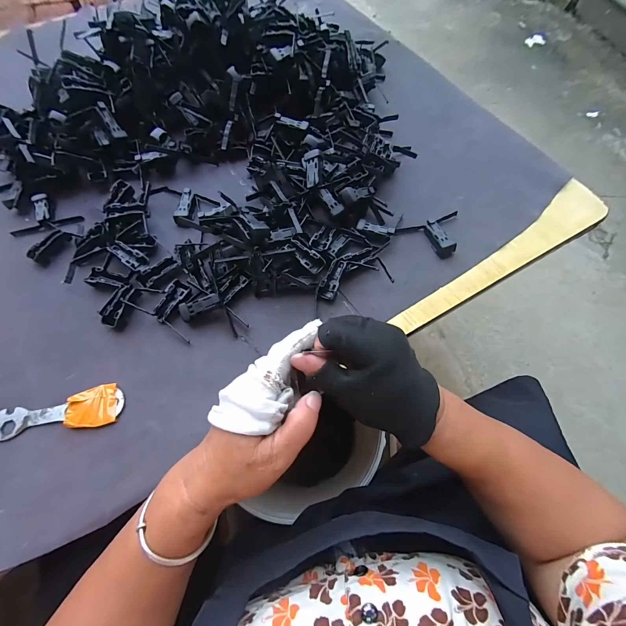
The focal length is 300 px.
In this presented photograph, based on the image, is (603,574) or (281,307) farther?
(281,307)

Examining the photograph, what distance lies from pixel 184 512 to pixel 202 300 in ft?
0.616

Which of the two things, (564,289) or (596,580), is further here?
(564,289)

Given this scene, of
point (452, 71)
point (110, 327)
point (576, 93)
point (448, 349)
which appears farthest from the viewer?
point (452, 71)

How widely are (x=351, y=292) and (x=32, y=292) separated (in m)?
0.367

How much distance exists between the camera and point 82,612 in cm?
21.2

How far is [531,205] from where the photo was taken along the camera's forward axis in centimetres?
38.4

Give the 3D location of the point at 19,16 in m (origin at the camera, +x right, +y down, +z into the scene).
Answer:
(-0.796, -0.806, 0.804)

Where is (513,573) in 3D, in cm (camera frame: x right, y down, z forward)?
(14.4, 18.6, 21.2)

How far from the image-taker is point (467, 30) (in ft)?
4.513

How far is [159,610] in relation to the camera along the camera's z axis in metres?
0.225

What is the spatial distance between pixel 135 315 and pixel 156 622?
0.873 ft

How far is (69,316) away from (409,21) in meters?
1.891

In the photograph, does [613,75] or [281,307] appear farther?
[613,75]

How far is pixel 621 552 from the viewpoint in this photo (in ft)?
0.689

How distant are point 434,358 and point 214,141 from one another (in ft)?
2.483

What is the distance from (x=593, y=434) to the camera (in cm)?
77.2

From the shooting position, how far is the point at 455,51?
135.5cm

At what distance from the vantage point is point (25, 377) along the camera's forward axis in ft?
0.988

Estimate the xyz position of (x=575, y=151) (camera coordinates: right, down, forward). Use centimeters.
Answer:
(102.9, -63.3, 115.8)

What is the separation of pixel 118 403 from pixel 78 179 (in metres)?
0.316

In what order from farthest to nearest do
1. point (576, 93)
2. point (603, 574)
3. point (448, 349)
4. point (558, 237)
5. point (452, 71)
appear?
point (452, 71) → point (576, 93) → point (448, 349) → point (558, 237) → point (603, 574)

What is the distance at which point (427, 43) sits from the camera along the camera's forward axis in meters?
1.380
